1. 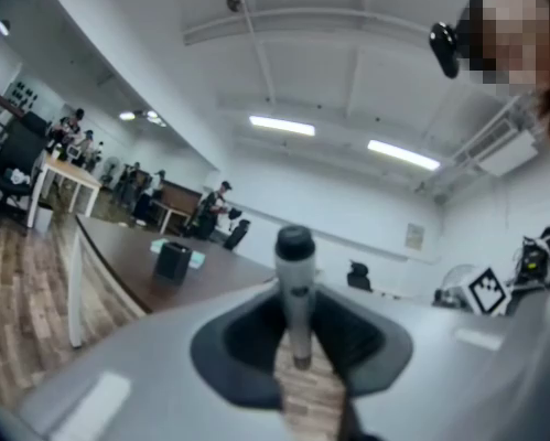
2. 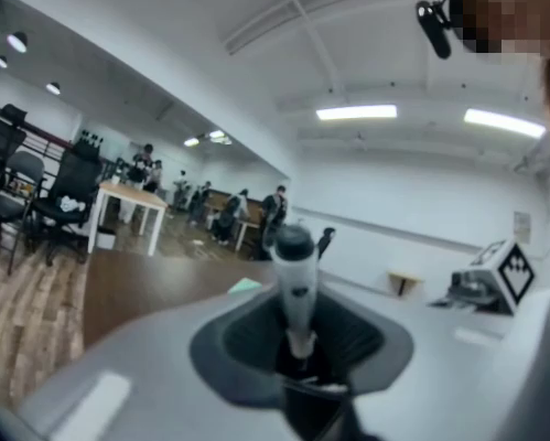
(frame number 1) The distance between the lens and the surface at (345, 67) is 1.67 m.
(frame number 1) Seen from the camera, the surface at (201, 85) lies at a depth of 2.69 m.
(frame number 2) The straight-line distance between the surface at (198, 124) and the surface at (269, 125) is 3.64 m.
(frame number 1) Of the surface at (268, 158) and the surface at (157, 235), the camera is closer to the surface at (157, 235).
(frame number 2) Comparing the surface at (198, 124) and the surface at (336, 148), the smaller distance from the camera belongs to the surface at (336, 148).
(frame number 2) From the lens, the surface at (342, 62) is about 1.69 m away.
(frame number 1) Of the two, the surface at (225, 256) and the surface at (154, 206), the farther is the surface at (154, 206).
